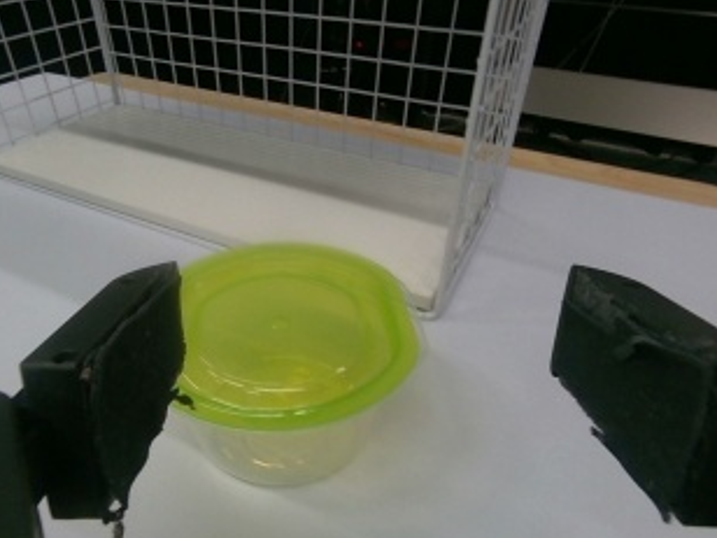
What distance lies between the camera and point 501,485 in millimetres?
211

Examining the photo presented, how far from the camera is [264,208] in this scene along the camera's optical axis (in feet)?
1.17

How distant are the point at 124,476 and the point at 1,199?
0.41 metres

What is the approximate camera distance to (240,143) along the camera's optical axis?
44.3 cm

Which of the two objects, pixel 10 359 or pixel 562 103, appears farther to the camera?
pixel 562 103

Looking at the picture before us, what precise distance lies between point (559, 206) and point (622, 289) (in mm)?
343

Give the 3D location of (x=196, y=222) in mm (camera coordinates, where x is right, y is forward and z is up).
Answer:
(-110, 337, 32)

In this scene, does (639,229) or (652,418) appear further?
(639,229)

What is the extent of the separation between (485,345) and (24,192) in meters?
0.37

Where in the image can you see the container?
(292, 352)

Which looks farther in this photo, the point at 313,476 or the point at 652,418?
the point at 313,476

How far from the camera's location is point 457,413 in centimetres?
23.9

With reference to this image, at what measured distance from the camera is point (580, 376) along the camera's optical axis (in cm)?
8.7

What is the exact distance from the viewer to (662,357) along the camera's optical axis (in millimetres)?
72

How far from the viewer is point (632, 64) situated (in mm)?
1642

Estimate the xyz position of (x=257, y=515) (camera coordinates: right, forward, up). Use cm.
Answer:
(-4.0, 19.3, -9.6)

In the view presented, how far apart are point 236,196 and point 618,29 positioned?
5.511ft

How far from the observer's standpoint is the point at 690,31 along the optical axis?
5.022 feet
